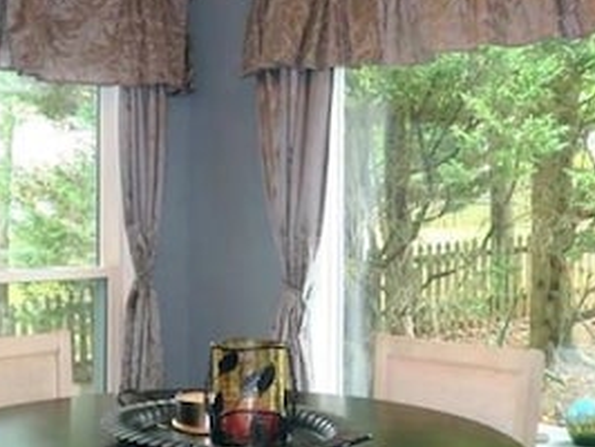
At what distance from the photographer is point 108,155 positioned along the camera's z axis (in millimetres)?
3606

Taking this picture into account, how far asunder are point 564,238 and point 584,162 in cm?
24

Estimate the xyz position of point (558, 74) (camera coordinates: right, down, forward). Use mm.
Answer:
(785, -448, 2948)

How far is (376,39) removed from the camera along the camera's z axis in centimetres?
304

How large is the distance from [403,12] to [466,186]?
0.61 meters

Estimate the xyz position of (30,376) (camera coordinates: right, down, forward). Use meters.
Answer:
(-0.70, 0.40, 2.40)

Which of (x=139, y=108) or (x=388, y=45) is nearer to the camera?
(x=388, y=45)

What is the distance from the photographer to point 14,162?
3.30 metres

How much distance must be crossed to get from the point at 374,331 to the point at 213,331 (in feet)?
2.29

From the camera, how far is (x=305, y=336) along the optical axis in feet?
11.1

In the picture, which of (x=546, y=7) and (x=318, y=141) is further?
(x=318, y=141)

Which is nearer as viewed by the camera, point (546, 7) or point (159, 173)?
point (546, 7)

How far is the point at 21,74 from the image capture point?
3.19m

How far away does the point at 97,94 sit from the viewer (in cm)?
359

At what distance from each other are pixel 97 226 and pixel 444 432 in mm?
2009

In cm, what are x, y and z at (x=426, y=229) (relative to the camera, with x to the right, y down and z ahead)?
(44, 2, 328)

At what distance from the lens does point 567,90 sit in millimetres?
2930

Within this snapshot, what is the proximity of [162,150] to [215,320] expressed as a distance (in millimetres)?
708

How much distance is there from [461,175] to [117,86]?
50.9 inches

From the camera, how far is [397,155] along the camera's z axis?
3.34m

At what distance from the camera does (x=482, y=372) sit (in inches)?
92.8
